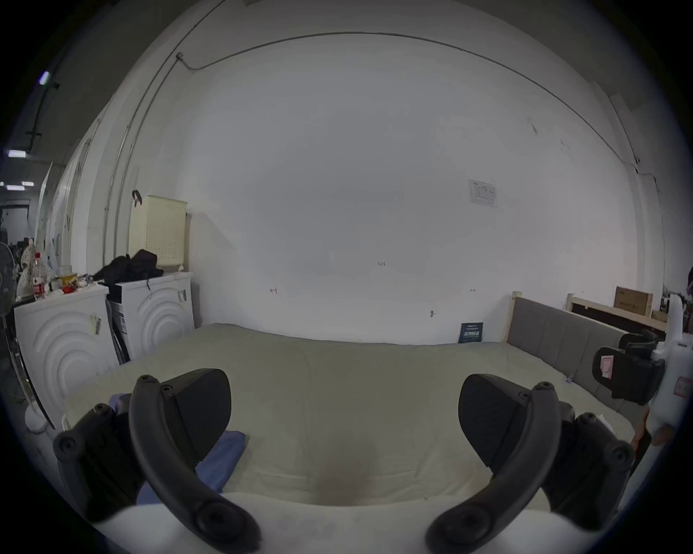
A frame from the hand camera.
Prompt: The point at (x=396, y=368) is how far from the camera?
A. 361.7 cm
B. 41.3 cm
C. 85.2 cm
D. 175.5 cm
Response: C

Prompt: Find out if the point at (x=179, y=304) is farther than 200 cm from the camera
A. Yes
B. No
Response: B

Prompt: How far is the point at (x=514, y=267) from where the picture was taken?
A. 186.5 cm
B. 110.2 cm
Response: B

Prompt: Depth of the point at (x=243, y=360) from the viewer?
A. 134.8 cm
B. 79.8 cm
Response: B

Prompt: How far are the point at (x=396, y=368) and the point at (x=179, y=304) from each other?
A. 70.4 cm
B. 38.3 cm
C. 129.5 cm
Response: C

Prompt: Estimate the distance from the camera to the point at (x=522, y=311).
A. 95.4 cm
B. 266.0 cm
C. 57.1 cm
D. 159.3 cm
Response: A

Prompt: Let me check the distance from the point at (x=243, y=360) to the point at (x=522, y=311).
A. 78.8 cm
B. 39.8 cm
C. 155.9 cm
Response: C

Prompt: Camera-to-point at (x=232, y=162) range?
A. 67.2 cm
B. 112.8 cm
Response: B

